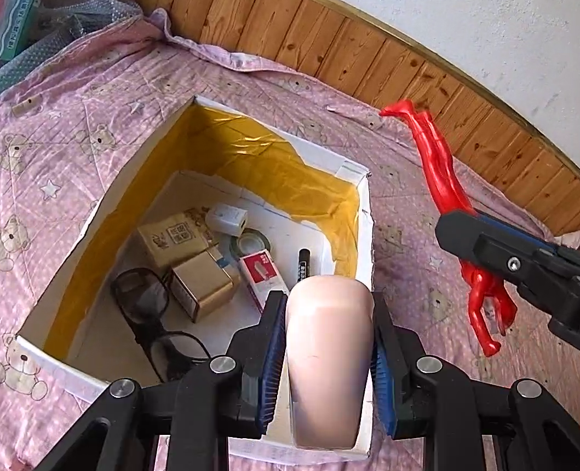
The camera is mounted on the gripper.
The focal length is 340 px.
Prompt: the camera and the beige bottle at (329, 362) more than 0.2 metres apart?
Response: No.

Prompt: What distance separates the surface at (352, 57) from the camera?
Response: ~0.61 metres.

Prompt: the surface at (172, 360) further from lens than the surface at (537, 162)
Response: No.

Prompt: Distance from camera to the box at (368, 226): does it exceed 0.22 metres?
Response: Yes.

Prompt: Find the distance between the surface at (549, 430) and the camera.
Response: ~0.05 metres.

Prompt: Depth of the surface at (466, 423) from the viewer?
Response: ~0.06 metres.

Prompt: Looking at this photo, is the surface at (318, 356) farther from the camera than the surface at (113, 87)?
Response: No.

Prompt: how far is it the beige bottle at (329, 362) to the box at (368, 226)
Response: ~0.24 metres.

